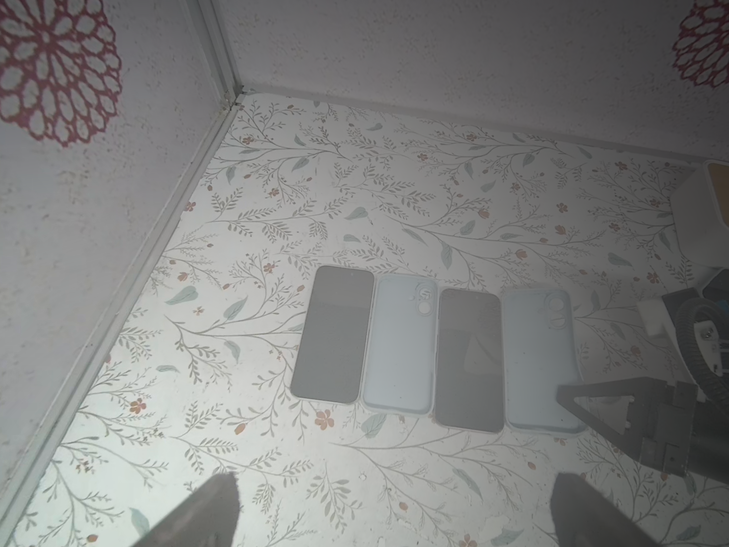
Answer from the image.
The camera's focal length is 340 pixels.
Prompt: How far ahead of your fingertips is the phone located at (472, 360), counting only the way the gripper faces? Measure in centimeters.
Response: around 23.1 centimetres

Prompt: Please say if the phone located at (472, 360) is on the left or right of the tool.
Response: right

